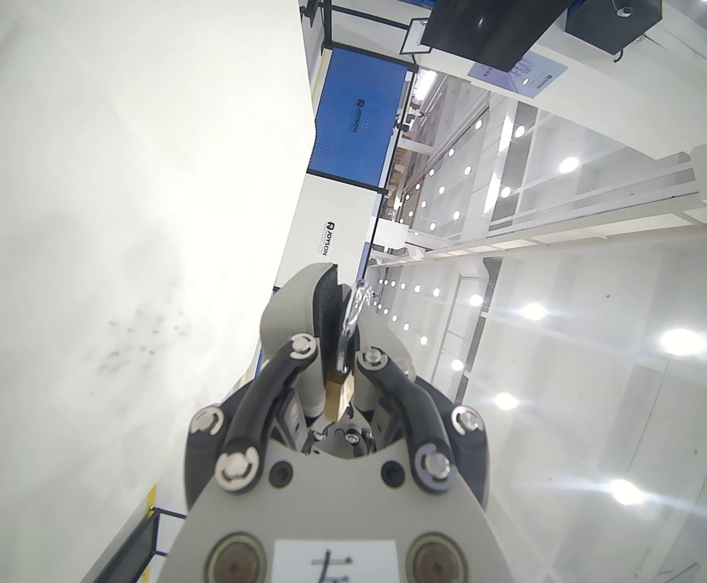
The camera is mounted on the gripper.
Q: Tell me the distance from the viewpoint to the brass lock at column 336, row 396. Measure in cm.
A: 12.0 centimeters
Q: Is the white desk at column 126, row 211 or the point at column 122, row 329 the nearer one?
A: the white desk at column 126, row 211
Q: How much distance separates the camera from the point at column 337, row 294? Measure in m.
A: 0.128 meters
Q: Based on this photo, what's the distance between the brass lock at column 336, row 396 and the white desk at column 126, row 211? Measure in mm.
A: 155 millimeters
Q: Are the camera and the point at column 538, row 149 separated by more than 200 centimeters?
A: yes
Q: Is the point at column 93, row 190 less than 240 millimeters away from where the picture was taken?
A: yes
